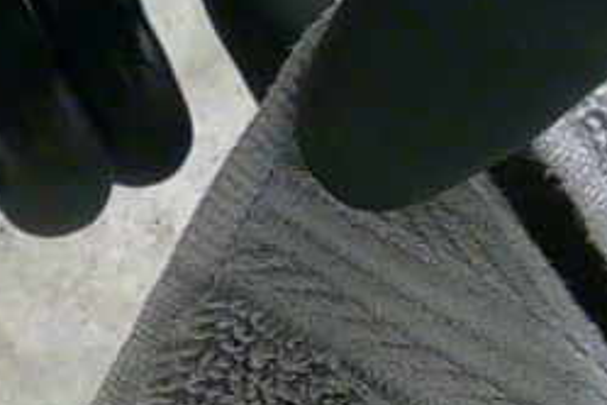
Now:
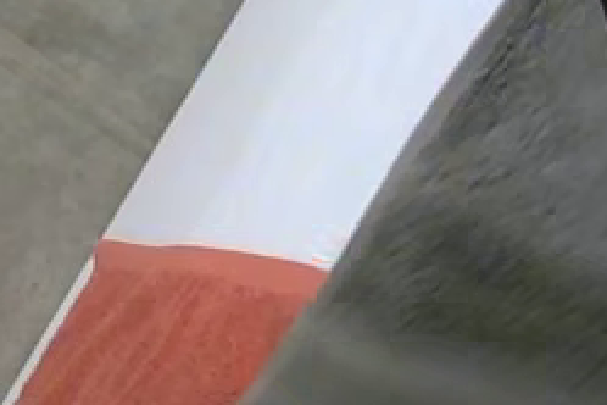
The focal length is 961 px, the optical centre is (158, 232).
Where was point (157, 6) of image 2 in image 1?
[67, 340]
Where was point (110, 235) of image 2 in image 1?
out of view
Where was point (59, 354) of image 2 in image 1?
out of view
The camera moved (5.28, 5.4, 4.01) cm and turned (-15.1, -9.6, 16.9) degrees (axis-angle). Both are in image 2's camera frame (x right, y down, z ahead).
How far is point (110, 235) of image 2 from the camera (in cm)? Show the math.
Same point in image 1: out of view, so can't triangulate
Depth by eye ≈ 67.1 cm
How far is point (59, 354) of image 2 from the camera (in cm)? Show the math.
Same point in image 1: out of view, so can't triangulate
Depth by eye ≈ 58.1 cm
